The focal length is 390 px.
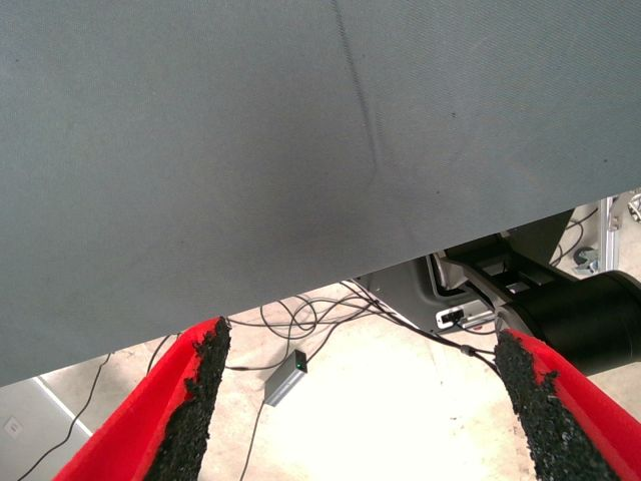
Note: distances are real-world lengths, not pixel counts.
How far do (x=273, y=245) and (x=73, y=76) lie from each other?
130 mm

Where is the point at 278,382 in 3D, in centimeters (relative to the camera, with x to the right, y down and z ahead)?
(-15.8, 44.8, 126.5)

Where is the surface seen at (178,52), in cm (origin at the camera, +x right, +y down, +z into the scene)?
(-7.1, -9.2, 18.4)

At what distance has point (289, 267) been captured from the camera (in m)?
0.24

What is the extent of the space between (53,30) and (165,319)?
16.3cm

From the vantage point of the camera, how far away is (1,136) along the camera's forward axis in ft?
0.63

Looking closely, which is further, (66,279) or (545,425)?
(66,279)

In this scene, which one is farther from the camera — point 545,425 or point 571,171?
point 571,171

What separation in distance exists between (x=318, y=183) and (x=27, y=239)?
16.6 cm

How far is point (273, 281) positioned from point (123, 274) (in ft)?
0.29

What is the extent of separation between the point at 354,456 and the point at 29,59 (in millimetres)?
1640

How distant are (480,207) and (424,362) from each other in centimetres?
119.3

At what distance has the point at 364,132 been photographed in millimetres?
213

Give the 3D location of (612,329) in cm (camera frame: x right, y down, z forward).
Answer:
(34.6, 10.3, 46.8)

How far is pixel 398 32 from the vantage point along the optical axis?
19.3 cm

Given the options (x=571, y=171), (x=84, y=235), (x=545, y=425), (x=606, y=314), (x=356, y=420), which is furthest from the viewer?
(x=356, y=420)

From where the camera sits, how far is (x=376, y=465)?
5.112 feet

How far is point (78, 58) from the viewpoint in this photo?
18.0cm

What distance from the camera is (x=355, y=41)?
7.57 inches

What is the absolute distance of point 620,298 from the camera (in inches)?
18.92

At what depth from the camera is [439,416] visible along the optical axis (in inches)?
57.64

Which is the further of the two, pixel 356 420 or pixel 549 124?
pixel 356 420

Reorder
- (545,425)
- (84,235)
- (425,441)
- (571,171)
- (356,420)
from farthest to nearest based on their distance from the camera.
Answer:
(425,441), (356,420), (571,171), (84,235), (545,425)
